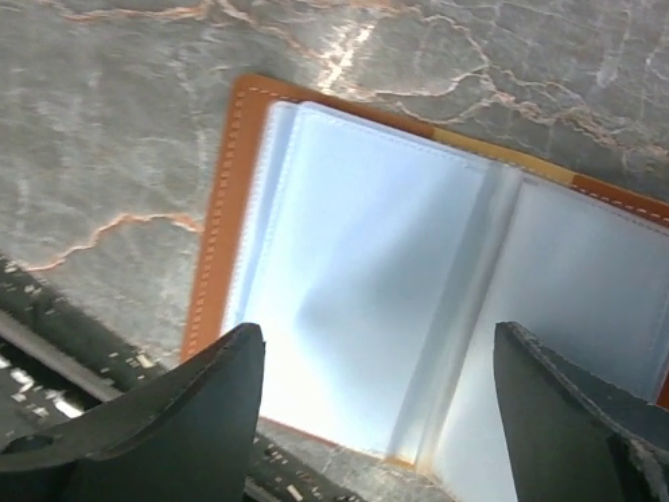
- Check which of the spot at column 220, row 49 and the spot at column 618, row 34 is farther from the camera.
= spot at column 220, row 49
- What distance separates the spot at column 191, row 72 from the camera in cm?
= 17.6
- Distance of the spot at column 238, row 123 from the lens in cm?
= 17.3
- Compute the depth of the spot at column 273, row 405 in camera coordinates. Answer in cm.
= 18.2
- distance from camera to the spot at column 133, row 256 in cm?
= 19.4
